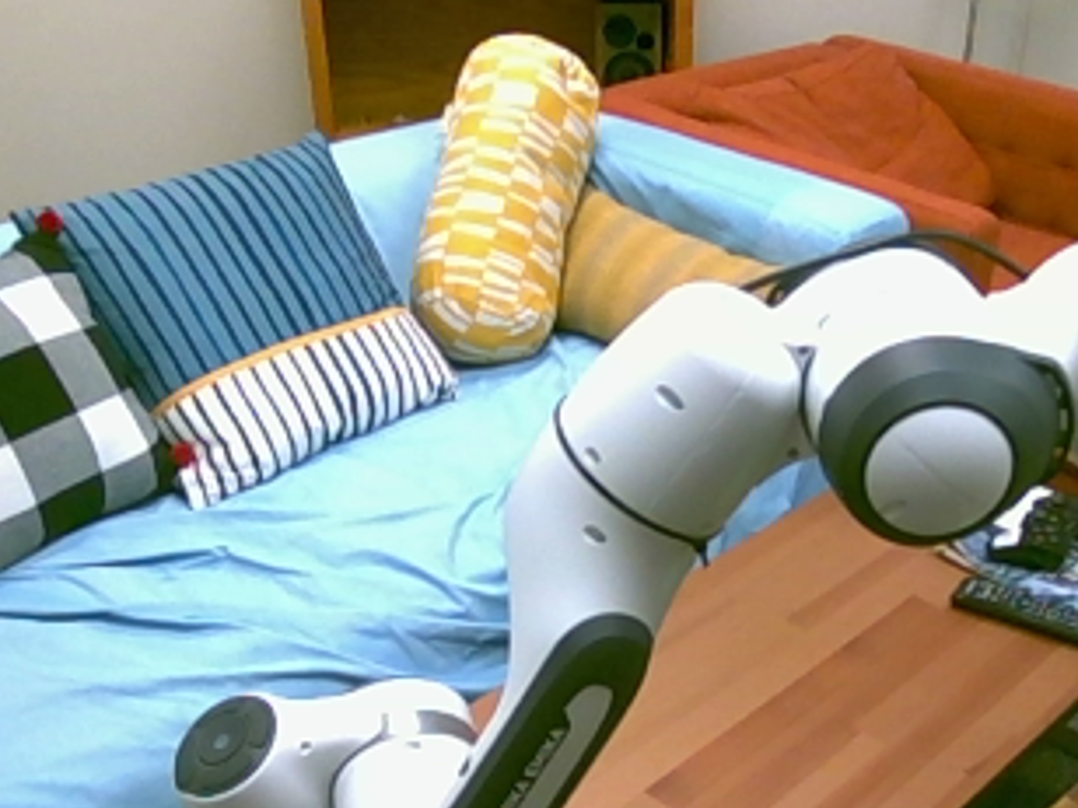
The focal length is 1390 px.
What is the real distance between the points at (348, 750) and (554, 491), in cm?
21.8
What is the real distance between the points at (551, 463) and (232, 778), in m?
0.259
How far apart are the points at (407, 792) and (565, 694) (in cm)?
13.0
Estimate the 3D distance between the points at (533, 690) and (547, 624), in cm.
3.7
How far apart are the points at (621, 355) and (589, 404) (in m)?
0.030
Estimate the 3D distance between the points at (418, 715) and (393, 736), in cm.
2.1
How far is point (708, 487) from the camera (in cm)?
73.4
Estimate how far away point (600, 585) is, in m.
0.736
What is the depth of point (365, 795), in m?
0.812
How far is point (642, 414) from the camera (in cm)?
71.4
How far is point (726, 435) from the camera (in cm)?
71.7
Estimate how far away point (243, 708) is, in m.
0.821
